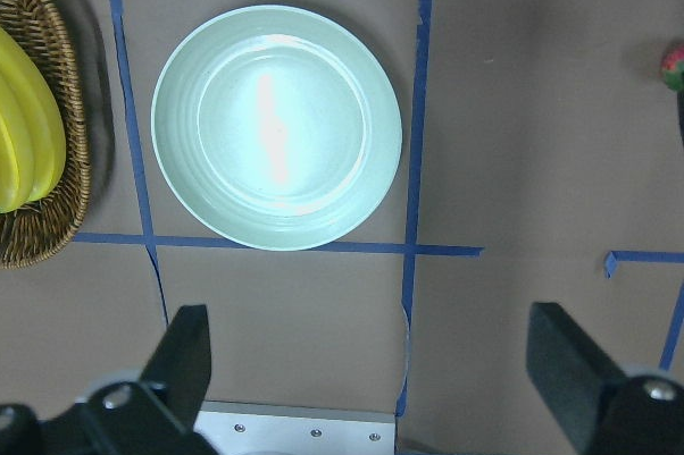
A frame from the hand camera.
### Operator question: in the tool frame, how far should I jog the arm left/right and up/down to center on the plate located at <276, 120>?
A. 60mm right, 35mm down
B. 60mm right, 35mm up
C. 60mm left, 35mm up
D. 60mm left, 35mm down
C

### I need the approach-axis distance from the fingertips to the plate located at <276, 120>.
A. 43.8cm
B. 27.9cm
B

